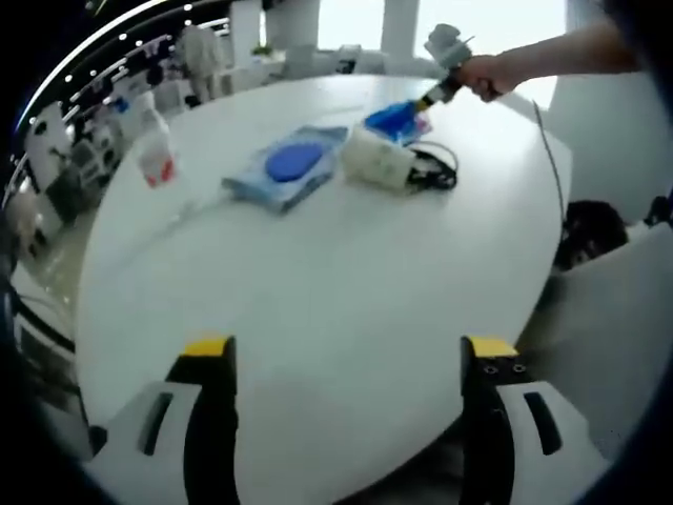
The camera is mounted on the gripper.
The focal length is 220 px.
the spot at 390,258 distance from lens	217 millimetres
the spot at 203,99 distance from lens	1609 millimetres
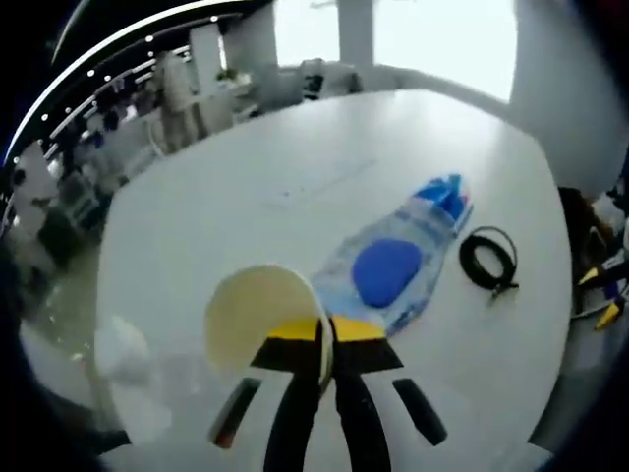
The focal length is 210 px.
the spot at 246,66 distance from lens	3273 millimetres
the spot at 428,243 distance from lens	271 millimetres
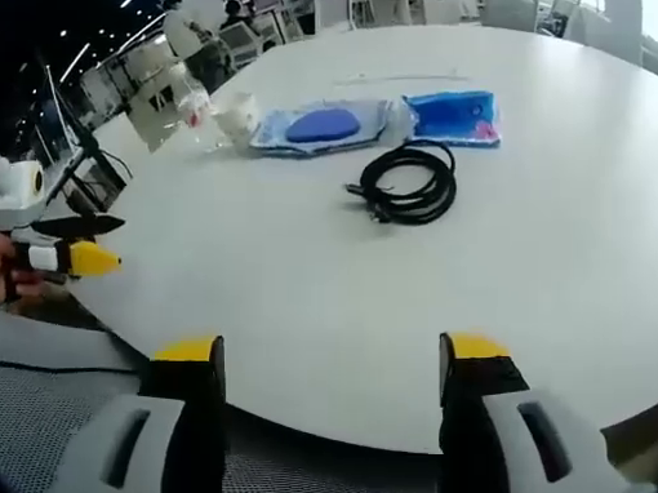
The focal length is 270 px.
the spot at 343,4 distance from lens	1605 millimetres
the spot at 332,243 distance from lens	258 millimetres
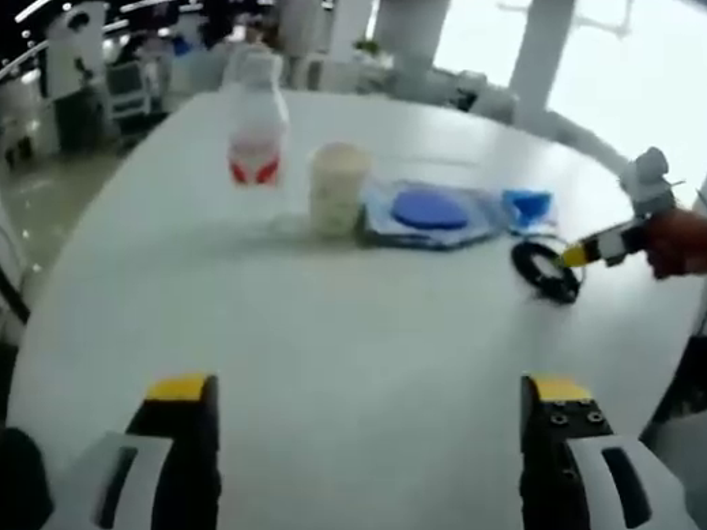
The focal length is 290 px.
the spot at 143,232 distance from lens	259 millimetres
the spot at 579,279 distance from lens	318 millimetres
